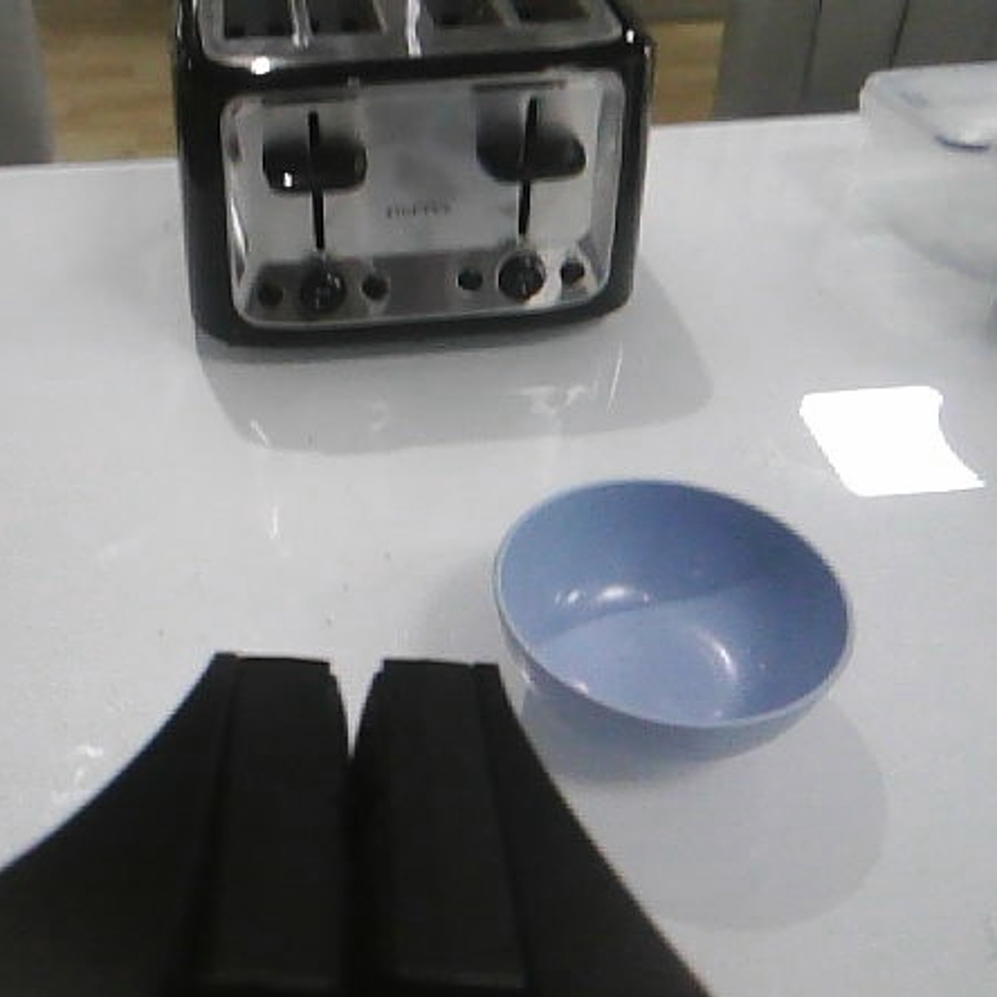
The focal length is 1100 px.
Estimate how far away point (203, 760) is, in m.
0.094
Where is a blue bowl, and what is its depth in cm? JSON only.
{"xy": [665, 605], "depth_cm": 48.4}
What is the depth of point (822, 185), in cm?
80.8
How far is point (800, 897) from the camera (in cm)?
39.0
